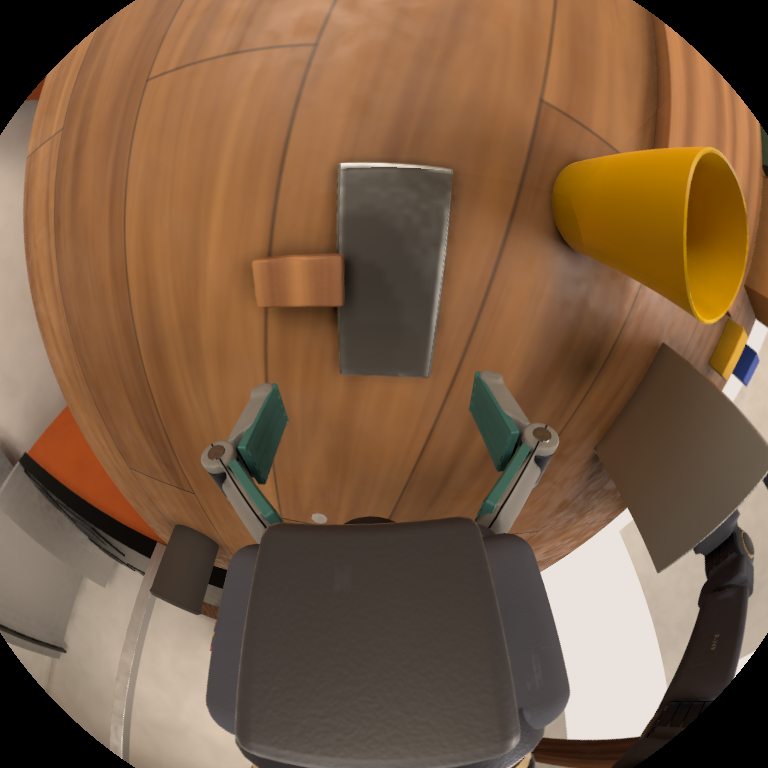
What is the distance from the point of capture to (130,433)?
0.231 m

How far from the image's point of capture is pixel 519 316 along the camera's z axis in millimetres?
161

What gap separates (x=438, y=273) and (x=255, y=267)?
0.099 m

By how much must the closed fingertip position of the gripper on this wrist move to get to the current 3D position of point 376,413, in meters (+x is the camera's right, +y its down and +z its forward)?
(-0.002, 0.016, 0.069)

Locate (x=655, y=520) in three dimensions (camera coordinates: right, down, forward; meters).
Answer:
(0.238, 0.119, 0.135)

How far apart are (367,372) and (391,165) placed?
0.125 m

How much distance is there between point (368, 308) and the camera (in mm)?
154

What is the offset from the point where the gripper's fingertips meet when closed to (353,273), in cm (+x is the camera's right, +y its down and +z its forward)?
(-1.3, -6.6, 0.6)

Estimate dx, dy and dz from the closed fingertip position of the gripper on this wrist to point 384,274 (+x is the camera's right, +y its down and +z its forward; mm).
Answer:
(4, -66, 6)

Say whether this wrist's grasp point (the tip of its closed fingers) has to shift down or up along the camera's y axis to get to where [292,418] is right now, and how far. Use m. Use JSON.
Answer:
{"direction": "down", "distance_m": 0.021}

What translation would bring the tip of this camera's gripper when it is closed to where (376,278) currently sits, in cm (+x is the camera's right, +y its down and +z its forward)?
(0.0, -6.4, 0.7)

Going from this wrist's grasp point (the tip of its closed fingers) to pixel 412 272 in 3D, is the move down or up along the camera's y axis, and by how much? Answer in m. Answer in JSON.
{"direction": "up", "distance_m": 0.067}

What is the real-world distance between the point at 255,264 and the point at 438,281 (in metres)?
0.100

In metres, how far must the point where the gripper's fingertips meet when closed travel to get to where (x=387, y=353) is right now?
0.043

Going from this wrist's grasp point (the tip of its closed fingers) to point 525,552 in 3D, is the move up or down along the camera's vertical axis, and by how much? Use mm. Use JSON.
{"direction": "down", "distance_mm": 30}

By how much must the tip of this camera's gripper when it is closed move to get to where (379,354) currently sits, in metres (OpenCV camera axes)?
(0.001, -0.024, 0.034)

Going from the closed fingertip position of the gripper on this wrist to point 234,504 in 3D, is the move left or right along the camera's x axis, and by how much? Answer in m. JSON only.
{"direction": "left", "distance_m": 0.049}

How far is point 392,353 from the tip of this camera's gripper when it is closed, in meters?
0.043

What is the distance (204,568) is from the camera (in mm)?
341

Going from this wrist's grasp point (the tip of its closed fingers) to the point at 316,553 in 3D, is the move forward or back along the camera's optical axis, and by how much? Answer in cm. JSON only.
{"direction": "back", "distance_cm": 10.6}
